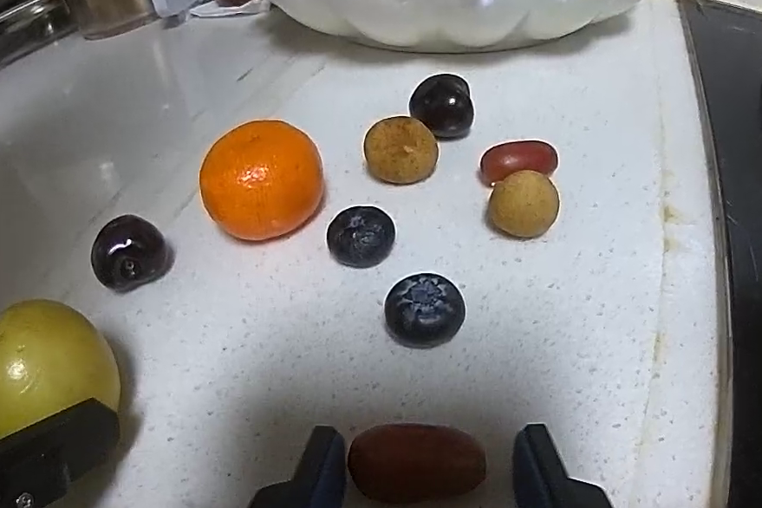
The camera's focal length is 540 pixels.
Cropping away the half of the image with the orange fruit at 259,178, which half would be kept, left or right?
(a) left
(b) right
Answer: (b) right
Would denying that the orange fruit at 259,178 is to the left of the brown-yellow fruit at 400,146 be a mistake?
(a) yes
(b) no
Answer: (a) yes
